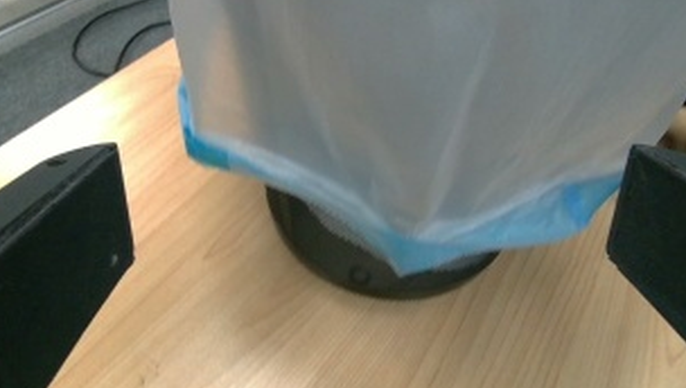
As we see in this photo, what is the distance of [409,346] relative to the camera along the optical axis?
0.32 metres

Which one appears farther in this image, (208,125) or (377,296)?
(377,296)

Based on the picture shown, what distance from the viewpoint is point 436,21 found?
129 mm

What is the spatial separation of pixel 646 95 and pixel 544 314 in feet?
0.64

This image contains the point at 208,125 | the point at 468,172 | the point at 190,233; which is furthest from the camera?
the point at 190,233

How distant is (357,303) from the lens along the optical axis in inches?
13.04

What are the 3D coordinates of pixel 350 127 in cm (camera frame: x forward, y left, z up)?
(16.8, -0.3, 2.3)

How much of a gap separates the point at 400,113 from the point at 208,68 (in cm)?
8.4

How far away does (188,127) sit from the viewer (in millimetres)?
216

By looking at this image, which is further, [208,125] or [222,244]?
[222,244]

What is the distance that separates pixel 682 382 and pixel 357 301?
0.676 feet

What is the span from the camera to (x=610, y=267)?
1.168 feet

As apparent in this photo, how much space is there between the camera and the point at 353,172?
0.19m

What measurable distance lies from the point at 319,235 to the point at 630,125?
189mm

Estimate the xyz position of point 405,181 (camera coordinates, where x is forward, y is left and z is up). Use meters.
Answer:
(0.172, -0.022, 0.005)

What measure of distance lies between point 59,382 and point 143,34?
1433 millimetres

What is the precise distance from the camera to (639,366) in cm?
31.4

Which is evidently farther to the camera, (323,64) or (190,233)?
(190,233)

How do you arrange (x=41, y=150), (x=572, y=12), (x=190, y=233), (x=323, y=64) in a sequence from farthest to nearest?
(x=41, y=150)
(x=190, y=233)
(x=323, y=64)
(x=572, y=12)

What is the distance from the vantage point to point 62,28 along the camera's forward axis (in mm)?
1506

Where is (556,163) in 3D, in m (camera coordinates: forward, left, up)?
(0.205, -0.089, 0.013)

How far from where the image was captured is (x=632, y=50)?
0.477ft

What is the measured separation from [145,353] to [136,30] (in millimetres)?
1457
